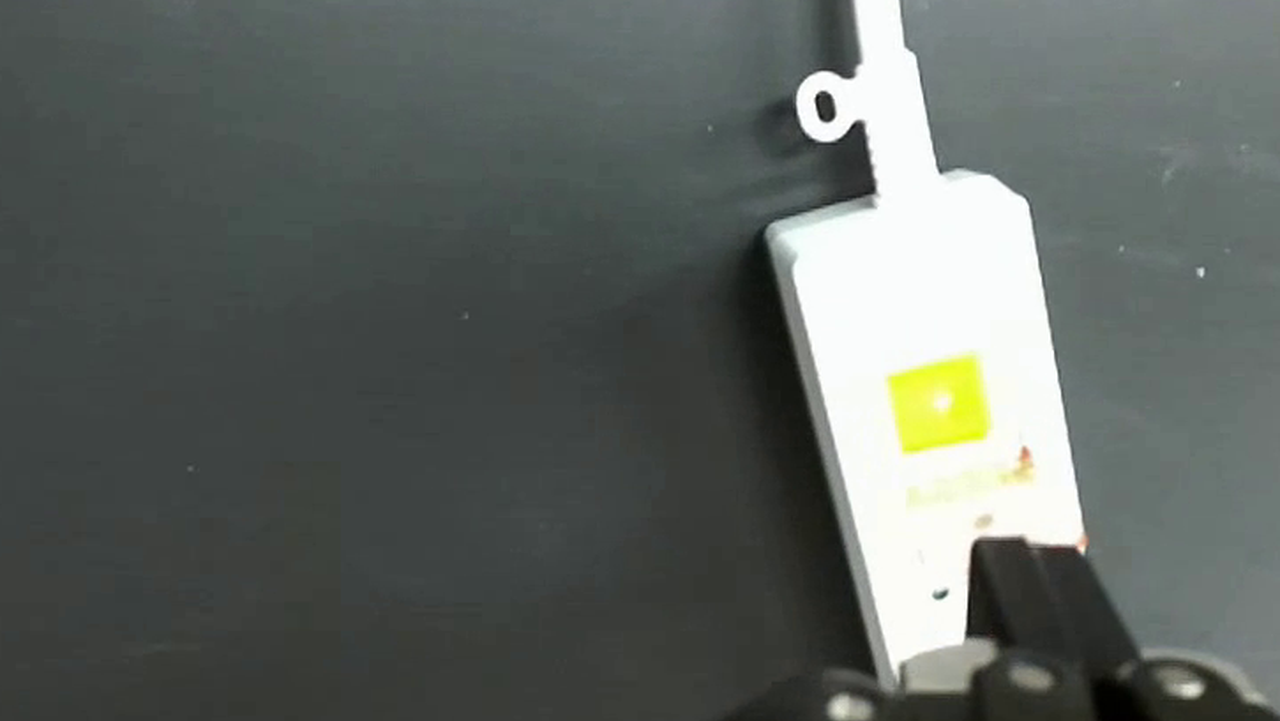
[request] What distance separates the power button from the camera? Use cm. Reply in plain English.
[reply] It's 27.2 centimetres away.
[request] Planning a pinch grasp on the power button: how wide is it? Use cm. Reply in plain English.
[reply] 2.0 centimetres wide.
